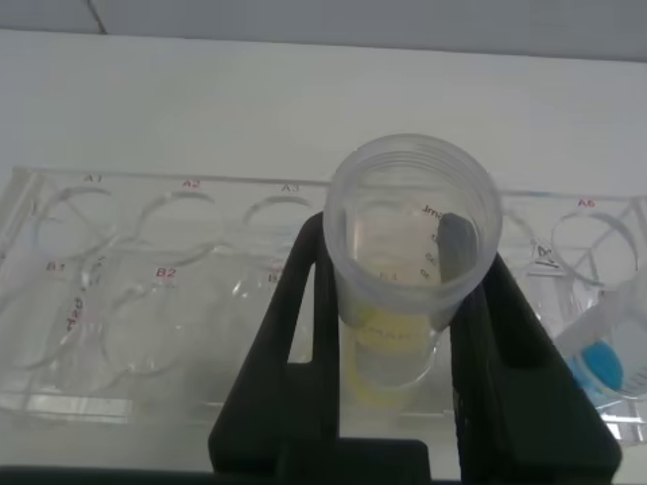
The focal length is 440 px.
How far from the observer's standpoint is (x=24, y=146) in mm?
270

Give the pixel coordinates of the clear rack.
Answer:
(103, 291)

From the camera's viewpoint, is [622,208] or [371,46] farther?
[371,46]

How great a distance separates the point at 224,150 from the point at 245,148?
0.042ft

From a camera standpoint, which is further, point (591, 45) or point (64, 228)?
point (591, 45)

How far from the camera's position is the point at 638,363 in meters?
0.114

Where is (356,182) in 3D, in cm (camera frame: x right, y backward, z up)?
(0.8, -10.3, 1.4)

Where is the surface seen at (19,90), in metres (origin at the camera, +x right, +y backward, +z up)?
(-0.195, -0.295, 0.098)

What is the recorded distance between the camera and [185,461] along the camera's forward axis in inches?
7.08

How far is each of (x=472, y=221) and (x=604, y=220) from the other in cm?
18.4

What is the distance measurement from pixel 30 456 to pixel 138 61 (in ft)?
0.801

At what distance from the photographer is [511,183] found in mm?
249

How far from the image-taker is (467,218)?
0.100 metres

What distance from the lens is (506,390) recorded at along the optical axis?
0.072 m

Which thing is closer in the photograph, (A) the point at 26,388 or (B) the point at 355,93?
(A) the point at 26,388

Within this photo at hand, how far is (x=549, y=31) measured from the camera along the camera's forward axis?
0.291 metres

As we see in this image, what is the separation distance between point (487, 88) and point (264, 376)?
27.6cm

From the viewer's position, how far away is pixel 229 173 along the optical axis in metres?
0.256
